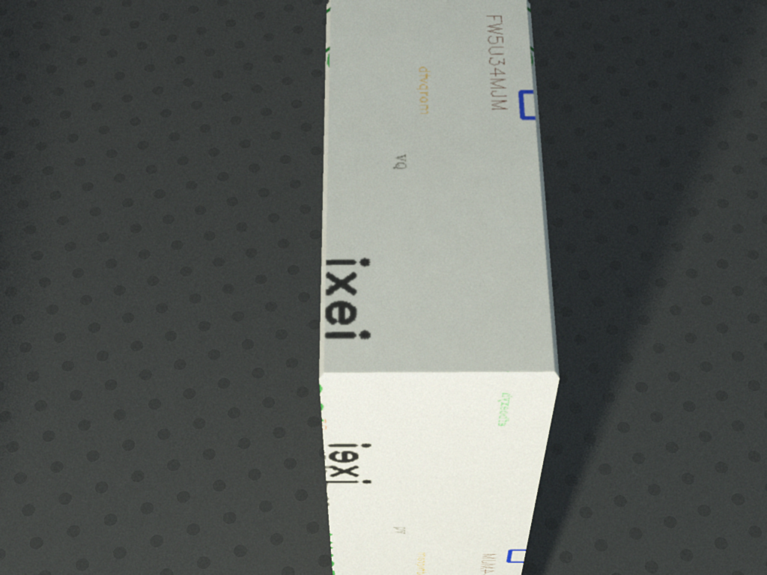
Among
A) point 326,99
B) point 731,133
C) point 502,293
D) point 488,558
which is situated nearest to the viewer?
point 502,293

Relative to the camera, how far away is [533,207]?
28.1 cm

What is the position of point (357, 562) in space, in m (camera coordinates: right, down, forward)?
(-0.006, 0.059, 0.328)

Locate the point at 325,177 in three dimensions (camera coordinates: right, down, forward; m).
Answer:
(-0.011, -0.020, 0.285)

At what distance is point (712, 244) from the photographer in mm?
481

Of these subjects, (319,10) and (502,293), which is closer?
(502,293)

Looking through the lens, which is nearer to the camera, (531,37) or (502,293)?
(502,293)

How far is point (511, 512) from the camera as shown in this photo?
30.7 cm

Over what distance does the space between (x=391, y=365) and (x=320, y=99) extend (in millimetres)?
263

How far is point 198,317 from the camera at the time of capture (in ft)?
1.528

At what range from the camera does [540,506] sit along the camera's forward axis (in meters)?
0.432

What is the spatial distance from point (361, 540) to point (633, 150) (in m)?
0.224

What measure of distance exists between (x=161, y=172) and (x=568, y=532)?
176mm

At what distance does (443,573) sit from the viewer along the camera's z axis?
0.334 m

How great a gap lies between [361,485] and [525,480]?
0.032 m

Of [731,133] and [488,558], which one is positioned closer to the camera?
[488,558]

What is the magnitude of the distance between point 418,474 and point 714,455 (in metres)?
0.173

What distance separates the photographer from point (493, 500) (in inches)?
11.91

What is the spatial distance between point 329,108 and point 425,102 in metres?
0.018

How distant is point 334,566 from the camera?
1.082 ft

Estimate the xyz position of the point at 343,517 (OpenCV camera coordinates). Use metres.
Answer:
(-0.008, 0.046, 0.309)

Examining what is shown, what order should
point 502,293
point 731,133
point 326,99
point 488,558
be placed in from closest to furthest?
point 502,293, point 326,99, point 488,558, point 731,133

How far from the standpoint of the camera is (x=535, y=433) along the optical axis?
10.97 inches
